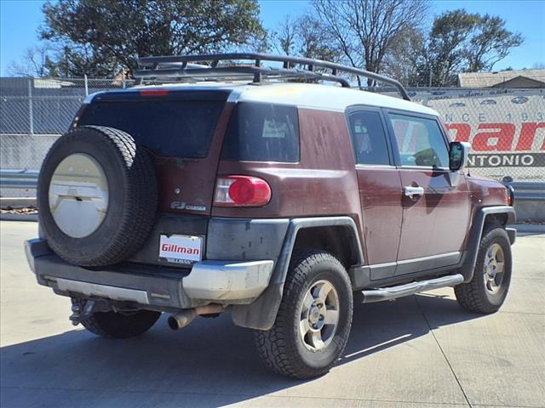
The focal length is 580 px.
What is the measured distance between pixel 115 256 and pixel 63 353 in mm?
1634

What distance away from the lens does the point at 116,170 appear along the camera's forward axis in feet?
11.4

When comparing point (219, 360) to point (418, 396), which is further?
point (219, 360)

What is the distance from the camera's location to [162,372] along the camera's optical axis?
167 inches

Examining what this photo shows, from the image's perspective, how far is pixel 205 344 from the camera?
485cm

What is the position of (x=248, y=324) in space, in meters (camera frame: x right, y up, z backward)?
(-0.15, -0.76, -3.65)

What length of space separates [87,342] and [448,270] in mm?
3304

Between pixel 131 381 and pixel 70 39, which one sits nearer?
pixel 131 381

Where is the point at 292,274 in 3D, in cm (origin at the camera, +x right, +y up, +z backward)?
(13, -46, -377)

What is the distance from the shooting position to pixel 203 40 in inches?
1300

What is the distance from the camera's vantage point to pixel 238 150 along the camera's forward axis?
3555mm

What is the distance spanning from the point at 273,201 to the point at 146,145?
0.97 metres

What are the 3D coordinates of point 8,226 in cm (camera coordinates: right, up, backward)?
(-494, -42, -1078)

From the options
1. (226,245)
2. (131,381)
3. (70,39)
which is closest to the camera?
(226,245)

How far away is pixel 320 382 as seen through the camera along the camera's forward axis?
4.01m

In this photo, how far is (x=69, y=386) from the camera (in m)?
4.05

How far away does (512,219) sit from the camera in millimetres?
6082

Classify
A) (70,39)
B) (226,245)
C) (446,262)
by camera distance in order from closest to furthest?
(226,245)
(446,262)
(70,39)

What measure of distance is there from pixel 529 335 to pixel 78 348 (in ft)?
12.7

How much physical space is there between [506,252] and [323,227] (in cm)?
280

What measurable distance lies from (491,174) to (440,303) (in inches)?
247

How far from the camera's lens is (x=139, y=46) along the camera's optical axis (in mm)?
32625

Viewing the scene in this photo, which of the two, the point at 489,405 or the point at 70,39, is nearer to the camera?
the point at 489,405
